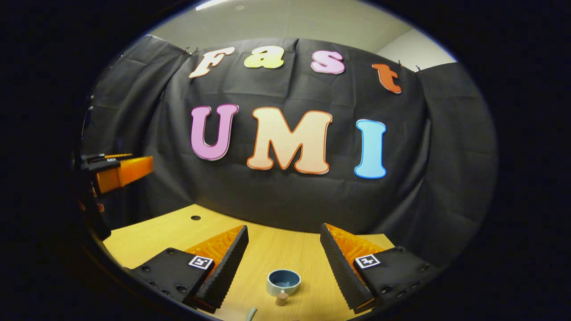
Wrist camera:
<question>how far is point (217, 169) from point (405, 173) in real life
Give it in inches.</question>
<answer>Approx. 36.6 in</answer>
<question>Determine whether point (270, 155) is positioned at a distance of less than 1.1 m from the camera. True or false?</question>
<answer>True</answer>
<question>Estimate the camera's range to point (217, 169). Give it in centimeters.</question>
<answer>Approx. 64.1 cm</answer>
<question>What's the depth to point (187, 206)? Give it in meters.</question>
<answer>Approx. 0.648 m</answer>
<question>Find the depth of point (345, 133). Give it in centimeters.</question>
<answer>Approx. 57.2 cm</answer>
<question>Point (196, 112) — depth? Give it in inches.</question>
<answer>Approx. 22.1 in</answer>
